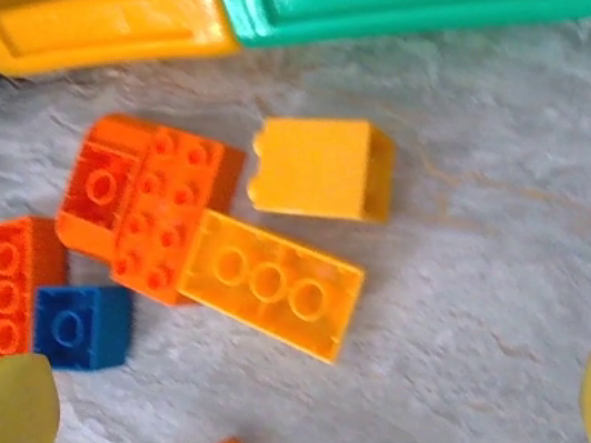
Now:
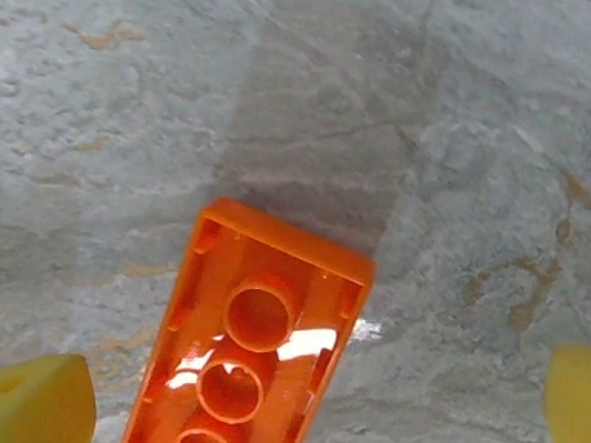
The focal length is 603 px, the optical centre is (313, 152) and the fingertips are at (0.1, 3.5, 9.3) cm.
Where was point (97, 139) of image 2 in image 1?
[485, 405]
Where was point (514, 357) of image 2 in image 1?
out of view
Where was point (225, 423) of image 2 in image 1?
out of view
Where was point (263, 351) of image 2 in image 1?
out of view
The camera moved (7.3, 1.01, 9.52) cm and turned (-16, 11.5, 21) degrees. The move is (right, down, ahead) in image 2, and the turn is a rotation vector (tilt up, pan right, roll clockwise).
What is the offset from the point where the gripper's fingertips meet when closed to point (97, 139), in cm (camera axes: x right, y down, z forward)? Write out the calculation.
Match in image 1: (485, 405)
Lens distortion: small
Without the rotation = (485, 405) rotated by (16, -11.5, -21) degrees = (397, 172)
Shift in x = 397 − 97 = 300 px
Pixels from centre = 397 − 313 = 84 px
Depth = (focal length × move right − pixels from centre × move ahead) ÷ shift = (603 × 7.3 − 84 × 9.52) ÷ 300 = (4401.9 − 799.68) ÷ 300 = 3602.22 ÷ 300 = 12.0 cm
Right of the camera = (x − centre x) × depth ÷ focal length = (97 − 313) × 12.0 ÷ 603 = -4.3 cm
Down from the camera = (y − centre y) × depth ÷ focal length = (139 − 152) × 12.0 ÷ 603 = -0.3 cm
From the fingertips = (right, down, depth) − fingertips = (-4.3, -0.3, 12.0) − (0.1, 3.5, 9.3) = (-4.4, -3.8, 2.7) cm
Between the fingers? no
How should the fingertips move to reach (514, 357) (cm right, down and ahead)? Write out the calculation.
Match in image 1: out of view, so can't triangulate
Estimated depth ≈ 11.1 cm
Right of the camera = (x − centre x) × depth ÷ focal length = (514 − 313) × 11.1 ÷ 603 = 3.7 cm
Down from the camera = (y − centre y) × depth ÷ focal length = (357 − 152) × 11.1 ÷ 603 = 3.8 cm
From the fingertips = (right, down, depth) − fingertips = (3.7, 3.8, 11.1) − (0.1, 3.5, 9.3) = (3.6, 0.3, 1.8) cm
Between the fingers? maybe
